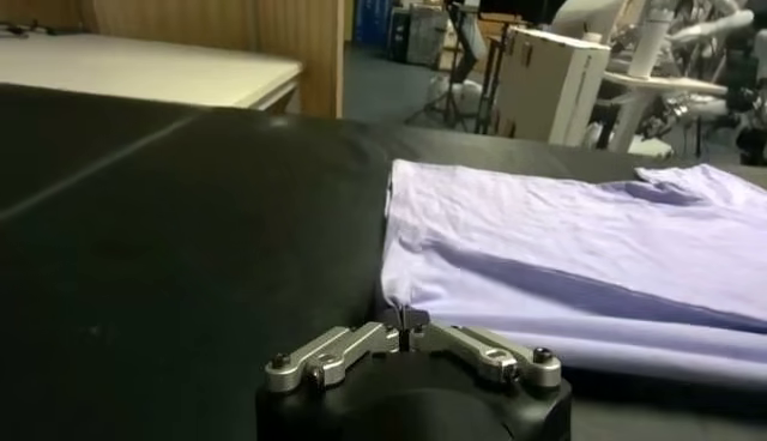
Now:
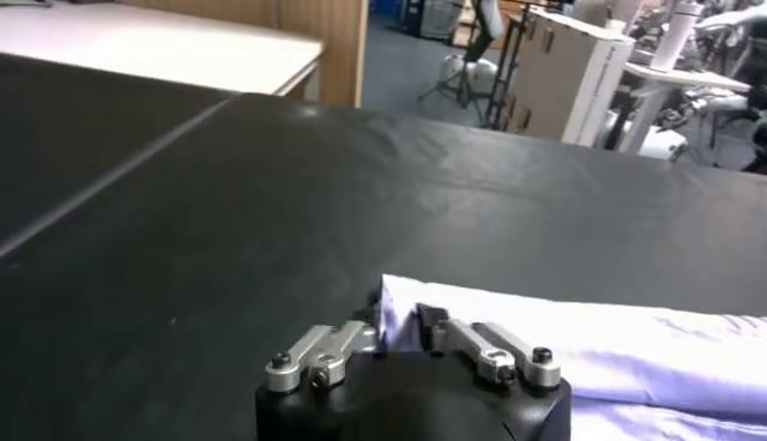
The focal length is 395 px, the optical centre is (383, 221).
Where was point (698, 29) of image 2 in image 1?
[673, 41]
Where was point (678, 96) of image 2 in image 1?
[660, 104]
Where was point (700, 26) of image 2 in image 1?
[675, 38]
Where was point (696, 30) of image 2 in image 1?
[672, 42]
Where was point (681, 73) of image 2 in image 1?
[659, 79]
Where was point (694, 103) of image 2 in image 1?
[676, 110]
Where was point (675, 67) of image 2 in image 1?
[652, 74]
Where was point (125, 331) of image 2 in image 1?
[45, 343]
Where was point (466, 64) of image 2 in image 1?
[452, 85]
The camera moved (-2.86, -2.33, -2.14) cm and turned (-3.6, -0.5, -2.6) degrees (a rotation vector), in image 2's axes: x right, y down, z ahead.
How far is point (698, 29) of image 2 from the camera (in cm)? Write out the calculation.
Match in image 1: (673, 41)
Lens distortion: small
Corrected for the turn = (673, 41) rotated by (3.6, 0.5, 2.6) degrees = (696, 23)
Parallax in y = 23 - 29 = -6 px, too small to triangulate
Depth ~ 225.8 cm
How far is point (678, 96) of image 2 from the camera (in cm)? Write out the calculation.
Match in image 1: (660, 104)
Lens distortion: small
Corrected for the turn = (660, 104) rotated by (3.6, 0.5, 2.6) degrees = (677, 89)
Parallax in y = 89 - 96 = -7 px, too small to triangulate
Depth ~ 202.1 cm
